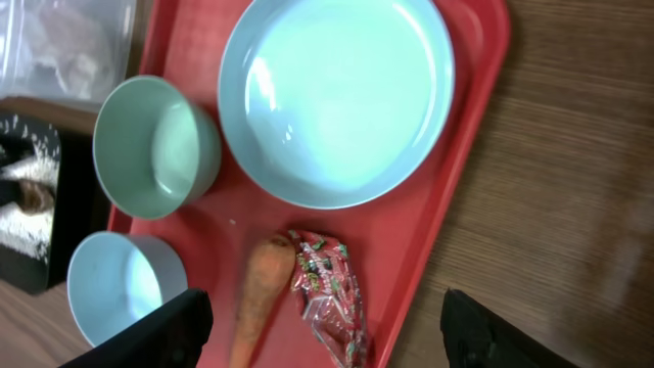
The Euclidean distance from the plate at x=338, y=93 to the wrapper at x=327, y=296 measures 16 cm.
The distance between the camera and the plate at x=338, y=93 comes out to 26 cm.
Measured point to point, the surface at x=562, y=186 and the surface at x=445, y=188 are 8 cm apart.
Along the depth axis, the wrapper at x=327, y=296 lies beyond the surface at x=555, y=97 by 4 cm.
